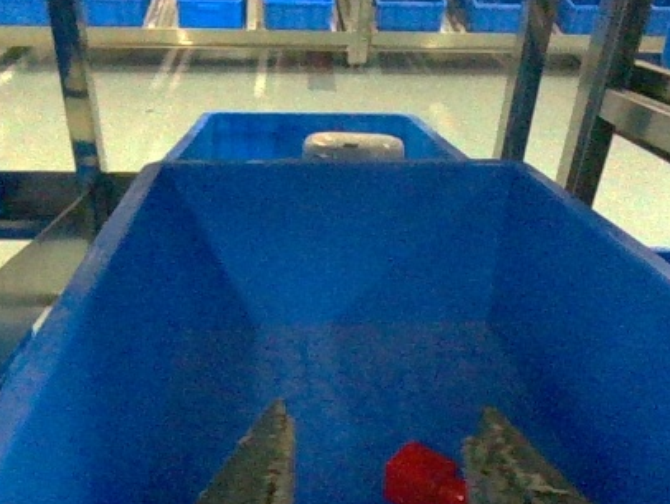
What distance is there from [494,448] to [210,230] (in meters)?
0.56

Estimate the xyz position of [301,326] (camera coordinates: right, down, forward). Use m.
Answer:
(-0.034, 0.076, 0.668)

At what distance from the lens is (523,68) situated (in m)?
1.00

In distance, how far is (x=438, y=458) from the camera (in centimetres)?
43.9

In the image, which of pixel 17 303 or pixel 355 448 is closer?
pixel 355 448

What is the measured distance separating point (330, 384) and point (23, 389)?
0.34m

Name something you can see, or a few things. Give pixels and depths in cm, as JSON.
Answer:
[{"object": "red block", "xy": [426, 483], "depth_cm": 42.1}]

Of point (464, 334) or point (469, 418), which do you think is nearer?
point (469, 418)

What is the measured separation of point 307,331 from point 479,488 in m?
0.57

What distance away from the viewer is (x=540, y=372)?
1.831 ft

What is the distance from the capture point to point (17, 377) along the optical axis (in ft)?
0.90

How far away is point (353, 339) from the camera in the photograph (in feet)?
2.13

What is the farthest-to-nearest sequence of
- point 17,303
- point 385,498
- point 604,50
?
point 604,50 → point 17,303 → point 385,498

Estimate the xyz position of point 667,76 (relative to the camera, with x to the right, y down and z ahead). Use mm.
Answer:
(443, -233, 891)

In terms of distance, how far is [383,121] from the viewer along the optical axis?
3.439ft

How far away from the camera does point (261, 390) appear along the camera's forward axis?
0.57m

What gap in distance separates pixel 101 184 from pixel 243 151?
230mm

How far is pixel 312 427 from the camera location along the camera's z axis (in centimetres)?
52.5
